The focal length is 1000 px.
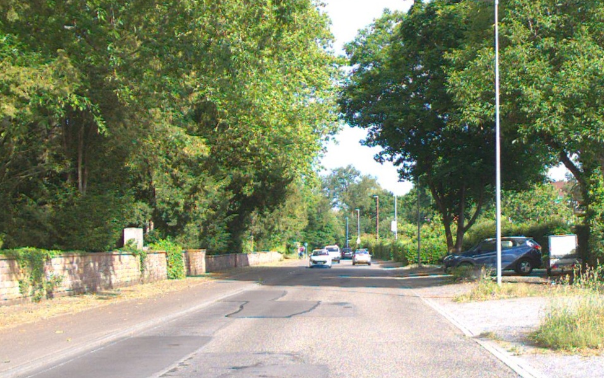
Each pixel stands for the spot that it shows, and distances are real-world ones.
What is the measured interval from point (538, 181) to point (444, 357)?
145ft

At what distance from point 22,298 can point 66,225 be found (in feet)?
25.1

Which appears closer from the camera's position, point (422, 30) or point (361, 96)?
point (422, 30)

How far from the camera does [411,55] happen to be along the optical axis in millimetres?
47689

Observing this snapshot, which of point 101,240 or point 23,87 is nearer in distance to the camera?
point 23,87

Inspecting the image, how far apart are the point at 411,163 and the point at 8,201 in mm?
31396

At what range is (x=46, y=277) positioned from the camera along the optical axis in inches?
1133

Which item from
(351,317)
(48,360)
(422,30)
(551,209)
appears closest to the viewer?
(48,360)

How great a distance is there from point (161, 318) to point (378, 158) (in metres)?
39.6

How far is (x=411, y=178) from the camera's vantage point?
192ft

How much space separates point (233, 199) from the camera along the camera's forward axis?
6824cm

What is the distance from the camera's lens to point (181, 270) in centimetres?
4966

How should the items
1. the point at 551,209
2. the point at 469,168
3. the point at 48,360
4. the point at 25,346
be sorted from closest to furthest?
the point at 48,360 < the point at 25,346 < the point at 469,168 < the point at 551,209

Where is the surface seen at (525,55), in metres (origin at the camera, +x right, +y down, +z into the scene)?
(6.90, -3.95, 30.77)

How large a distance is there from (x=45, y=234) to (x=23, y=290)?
8.13 meters

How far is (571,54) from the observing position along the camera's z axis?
100ft

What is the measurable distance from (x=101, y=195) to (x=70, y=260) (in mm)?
4193

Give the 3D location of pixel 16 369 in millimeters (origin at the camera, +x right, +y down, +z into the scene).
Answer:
(-3459, 2087, 12383)

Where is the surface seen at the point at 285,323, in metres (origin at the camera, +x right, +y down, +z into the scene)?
(-0.31, 2.54, 19.80)

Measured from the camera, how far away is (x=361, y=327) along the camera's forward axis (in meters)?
18.9

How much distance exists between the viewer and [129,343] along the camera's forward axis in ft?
52.3

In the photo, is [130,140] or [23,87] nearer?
[23,87]

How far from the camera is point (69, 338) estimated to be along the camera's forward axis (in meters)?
16.4
